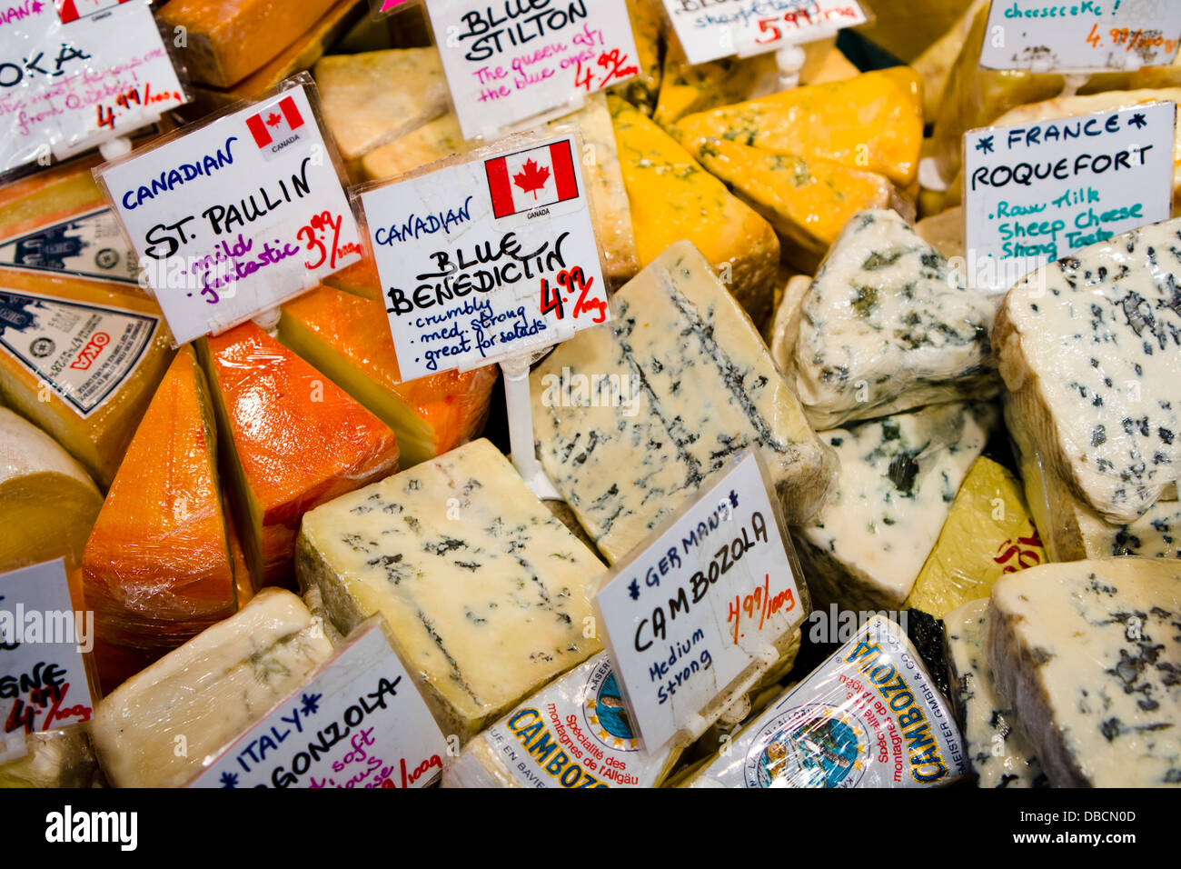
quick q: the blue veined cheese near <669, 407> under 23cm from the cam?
nope
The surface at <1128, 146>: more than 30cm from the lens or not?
yep
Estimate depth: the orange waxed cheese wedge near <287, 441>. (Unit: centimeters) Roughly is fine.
The camera sees the orange waxed cheese wedge near <287, 441> at a depth of 51cm.
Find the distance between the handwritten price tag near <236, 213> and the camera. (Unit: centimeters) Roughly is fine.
The camera sees the handwritten price tag near <236, 213> at a depth of 51cm.
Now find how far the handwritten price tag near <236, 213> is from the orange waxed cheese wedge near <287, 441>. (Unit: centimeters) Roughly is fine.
The handwritten price tag near <236, 213> lies at a distance from the orange waxed cheese wedge near <287, 441> of about 9cm.
